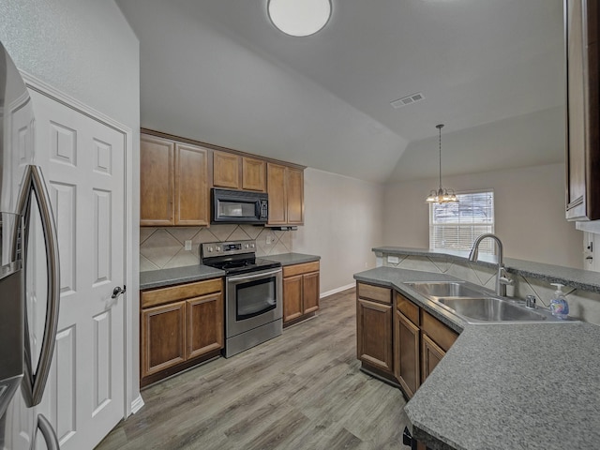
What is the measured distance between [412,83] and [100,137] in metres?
3.11

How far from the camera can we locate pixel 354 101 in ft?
11.2

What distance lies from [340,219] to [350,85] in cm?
294

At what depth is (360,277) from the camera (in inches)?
94.1

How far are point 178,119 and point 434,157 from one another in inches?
190

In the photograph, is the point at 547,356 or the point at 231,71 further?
the point at 231,71

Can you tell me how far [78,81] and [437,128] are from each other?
4765 millimetres

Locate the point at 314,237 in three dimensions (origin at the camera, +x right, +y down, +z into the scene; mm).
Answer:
(280, 243, 4867)

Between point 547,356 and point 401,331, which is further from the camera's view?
point 401,331

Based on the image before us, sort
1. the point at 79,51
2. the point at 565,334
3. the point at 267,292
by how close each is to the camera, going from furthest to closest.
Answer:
the point at 267,292 > the point at 79,51 > the point at 565,334

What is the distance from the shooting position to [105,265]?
5.46ft

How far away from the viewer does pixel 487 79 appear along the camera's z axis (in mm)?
2932

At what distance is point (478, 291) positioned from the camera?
6.36 ft

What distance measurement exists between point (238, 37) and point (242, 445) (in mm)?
3137

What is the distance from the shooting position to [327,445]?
1644 millimetres

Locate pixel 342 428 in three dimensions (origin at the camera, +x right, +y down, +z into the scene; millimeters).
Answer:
(301, 1437, 1783)

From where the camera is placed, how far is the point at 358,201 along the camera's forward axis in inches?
235

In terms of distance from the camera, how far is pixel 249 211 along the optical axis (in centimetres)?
335

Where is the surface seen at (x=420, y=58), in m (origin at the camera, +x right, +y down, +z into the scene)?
(1.19, -1.64, 2.49)

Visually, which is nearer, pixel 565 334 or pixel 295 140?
pixel 565 334

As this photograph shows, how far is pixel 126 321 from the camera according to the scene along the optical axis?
1.83 metres

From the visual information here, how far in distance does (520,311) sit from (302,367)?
1906mm

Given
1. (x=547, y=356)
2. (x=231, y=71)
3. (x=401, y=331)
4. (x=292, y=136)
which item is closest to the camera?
(x=547, y=356)
